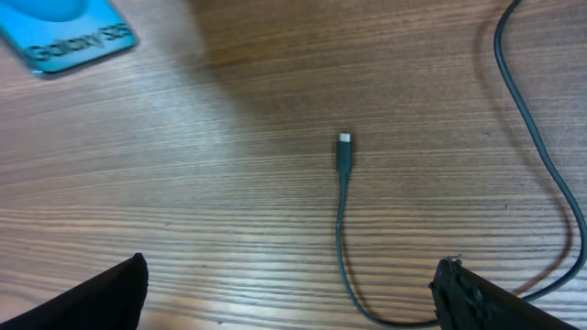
Q: Where does the phone sit laterally compared with the fingertips? Roughly is fine.
A: Left 131 mm.
Q: Compute the up-down displacement of the phone from the gripper's pointing axis in the gripper's frame. Roughly is fine.
A: Up 69 mm.
Q: How far away along the pointing direction is the phone from the gripper fingertips? Roughly is fine.
A: 110 mm.
